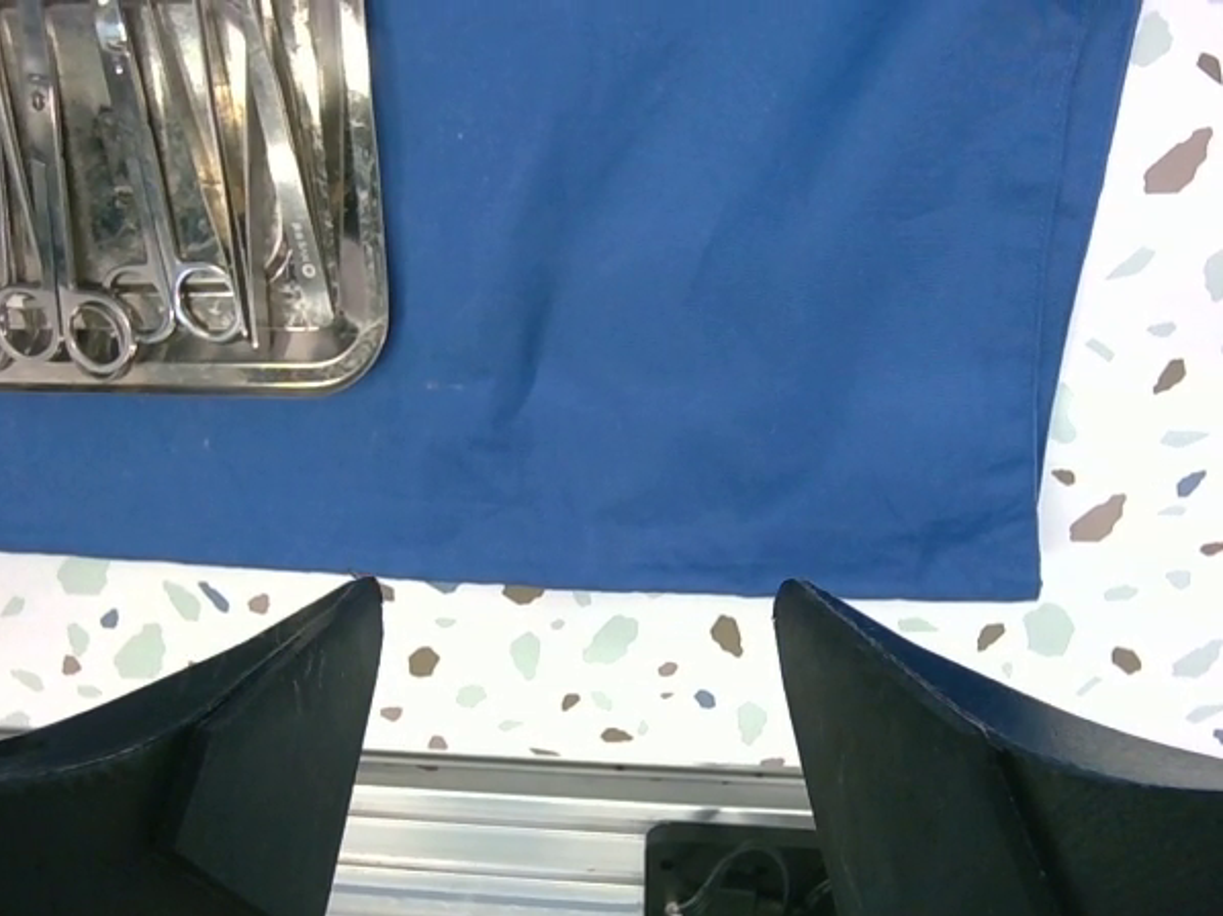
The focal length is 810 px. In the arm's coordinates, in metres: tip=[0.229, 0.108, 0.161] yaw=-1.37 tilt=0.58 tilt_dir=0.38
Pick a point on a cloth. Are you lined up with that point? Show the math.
Cloth: pixel (739, 260)
Where the gripper would land: (626, 433)
Gap right in the picture ≈ 0.036 m
Gap up in the picture ≈ 0.059 m
Picture right, in the arm's axes = (cos(yaw), sin(yaw)) = (cos(-1.37), sin(-1.37)) = (0.199, -0.980)
Picture up, in the arm's axes = (-sin(yaw), cos(yaw)) = (0.980, 0.199)
Move = gap right × picture right + gap up × picture up = 0.036 × (0.199, -0.980) + 0.059 × (0.980, 0.199) = (0.065, -0.024) m
New position = tip + move = (0.229, 0.108) + (0.065, -0.024) = (0.294, 0.084) m
Distance to move = √(0.065² + (-0.024)²) = 0.069 m
Lined up (within 0.02 m)? 0.069 ≥ 0.02, so no
